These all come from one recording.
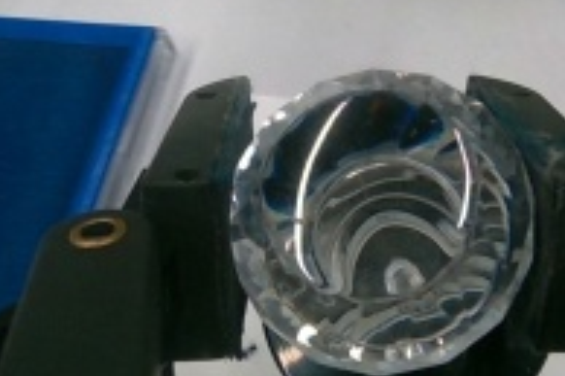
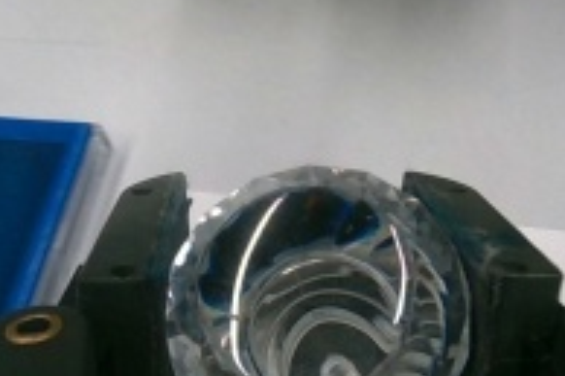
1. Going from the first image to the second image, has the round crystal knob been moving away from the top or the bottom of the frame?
the top
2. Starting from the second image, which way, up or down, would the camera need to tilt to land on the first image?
down
